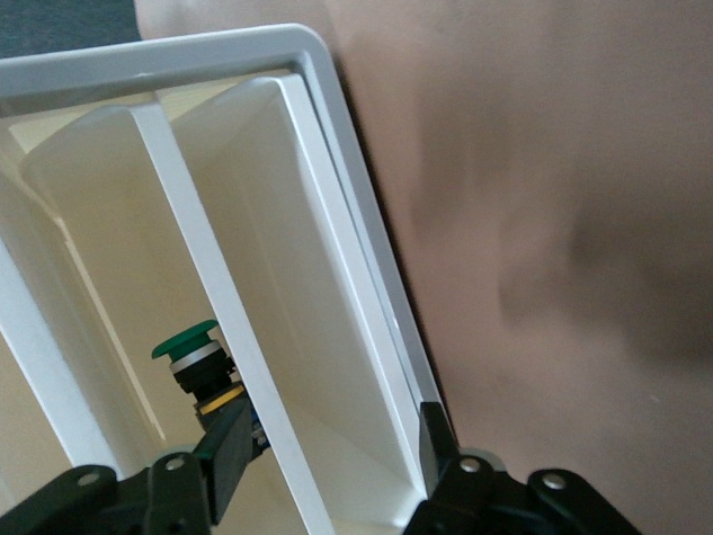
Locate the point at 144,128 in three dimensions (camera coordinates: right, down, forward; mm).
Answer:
(-85, -56, 176)

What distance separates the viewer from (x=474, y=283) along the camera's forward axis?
7.40 inches

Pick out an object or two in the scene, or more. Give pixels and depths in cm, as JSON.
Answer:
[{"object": "green-capped button", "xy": [186, 344], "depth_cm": 24.6}]

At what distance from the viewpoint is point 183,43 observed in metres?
0.175

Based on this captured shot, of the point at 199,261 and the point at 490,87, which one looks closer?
the point at 490,87

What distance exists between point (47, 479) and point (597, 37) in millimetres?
378

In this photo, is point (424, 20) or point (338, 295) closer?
point (424, 20)

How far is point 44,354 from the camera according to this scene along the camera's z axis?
148mm

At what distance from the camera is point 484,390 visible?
0.684 feet

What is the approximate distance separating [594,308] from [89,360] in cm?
21.9

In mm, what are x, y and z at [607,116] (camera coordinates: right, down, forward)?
(69, -41, 119)

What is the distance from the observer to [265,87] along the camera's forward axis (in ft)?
0.686

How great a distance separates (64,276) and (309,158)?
0.535ft

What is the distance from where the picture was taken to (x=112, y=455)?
16.0 cm

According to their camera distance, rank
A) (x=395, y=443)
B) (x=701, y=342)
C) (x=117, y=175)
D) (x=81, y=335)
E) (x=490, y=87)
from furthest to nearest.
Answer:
(x=117, y=175), (x=395, y=443), (x=81, y=335), (x=490, y=87), (x=701, y=342)

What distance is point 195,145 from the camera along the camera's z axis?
28.9 cm

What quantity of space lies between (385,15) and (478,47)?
5.1 centimetres

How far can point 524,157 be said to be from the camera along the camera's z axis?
146 millimetres
